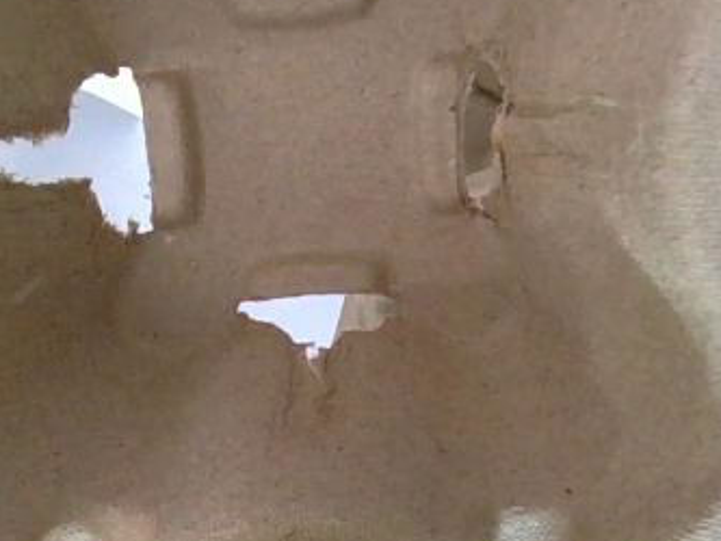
(1) Find the distance between the brown pulp cup carrier located at (332, 280) and the camera. Tell me briefly.
Solution: Maybe 110 millimetres.
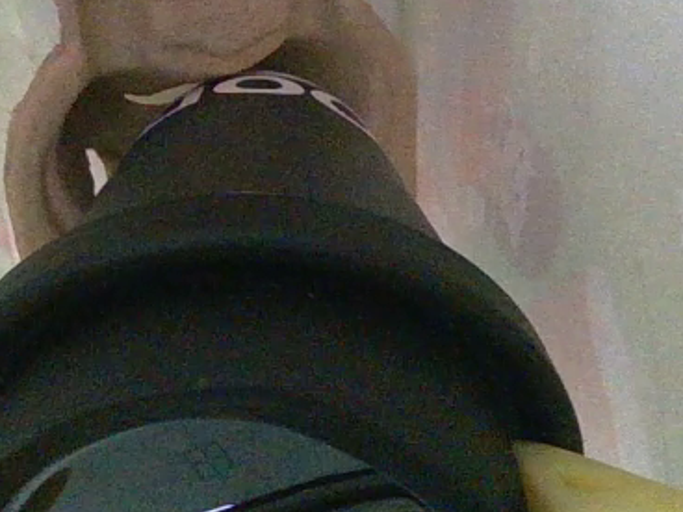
(2) Find the distance between the takeout coffee located at (242, 392) and the camera. Tell me briefly.
Solution: Maybe 67 millimetres.
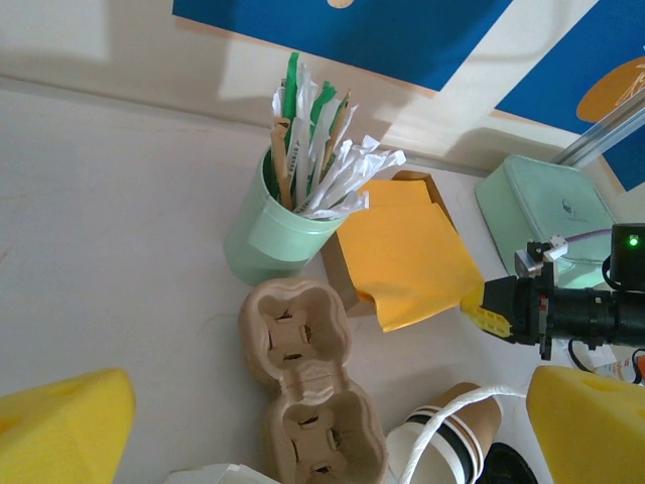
(3) Find the distance between point (6, 170) and the camera. Tell me briefly.
Solution: Maybe 432 millimetres.
